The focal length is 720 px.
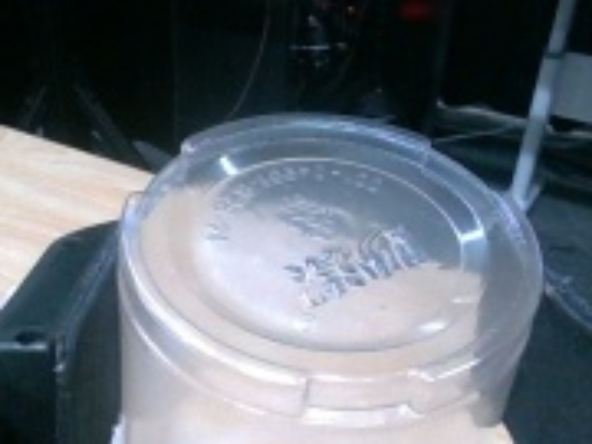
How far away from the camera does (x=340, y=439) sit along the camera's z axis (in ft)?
0.24

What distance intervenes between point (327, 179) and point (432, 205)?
0.01 metres

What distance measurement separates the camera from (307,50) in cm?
189.1

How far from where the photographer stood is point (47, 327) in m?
0.07

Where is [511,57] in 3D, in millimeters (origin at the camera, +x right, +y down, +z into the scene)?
(620, -476, 2151)

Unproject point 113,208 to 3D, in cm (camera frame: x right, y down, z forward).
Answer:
(-15.1, -1.1, 58.0)

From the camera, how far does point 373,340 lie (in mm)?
76

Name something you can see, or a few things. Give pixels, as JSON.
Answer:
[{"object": "single clear cup", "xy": [330, 346]}]

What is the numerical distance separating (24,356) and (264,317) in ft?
0.08

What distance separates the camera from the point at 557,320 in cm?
8.4

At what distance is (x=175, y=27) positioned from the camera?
5.741 ft

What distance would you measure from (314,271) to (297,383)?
0.052 feet

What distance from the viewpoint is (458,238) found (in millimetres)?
88

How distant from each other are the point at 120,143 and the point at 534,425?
1.65m

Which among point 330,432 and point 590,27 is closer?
point 330,432

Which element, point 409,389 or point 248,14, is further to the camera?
point 248,14

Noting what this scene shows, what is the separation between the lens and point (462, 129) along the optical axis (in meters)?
2.16

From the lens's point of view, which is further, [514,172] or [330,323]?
[514,172]
